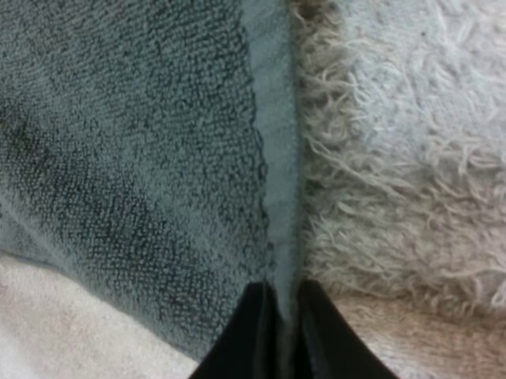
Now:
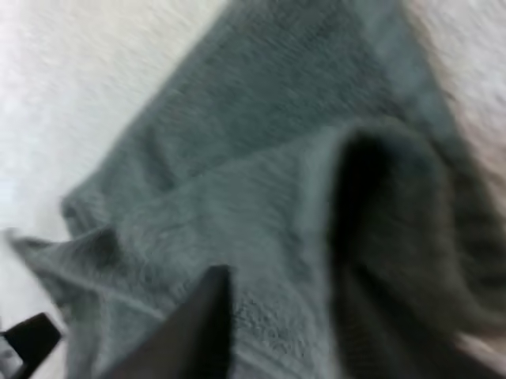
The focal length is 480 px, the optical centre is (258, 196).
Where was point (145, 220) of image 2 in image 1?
out of view
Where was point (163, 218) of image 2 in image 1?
out of view
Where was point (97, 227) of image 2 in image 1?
out of view
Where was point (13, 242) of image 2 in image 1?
out of view
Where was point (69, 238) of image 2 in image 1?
out of view
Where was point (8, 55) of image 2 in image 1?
out of view
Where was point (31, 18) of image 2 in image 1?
out of view
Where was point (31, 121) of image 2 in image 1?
out of view
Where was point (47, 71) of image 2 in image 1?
out of view
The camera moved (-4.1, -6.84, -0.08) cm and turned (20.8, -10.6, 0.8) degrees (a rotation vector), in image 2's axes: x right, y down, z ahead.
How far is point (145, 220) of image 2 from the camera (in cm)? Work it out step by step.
Same point in image 1: out of view, so can't triangulate
Depth: about 19.5 cm
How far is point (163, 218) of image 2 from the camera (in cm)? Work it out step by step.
Same point in image 1: out of view, so can't triangulate
Depth: about 18.6 cm
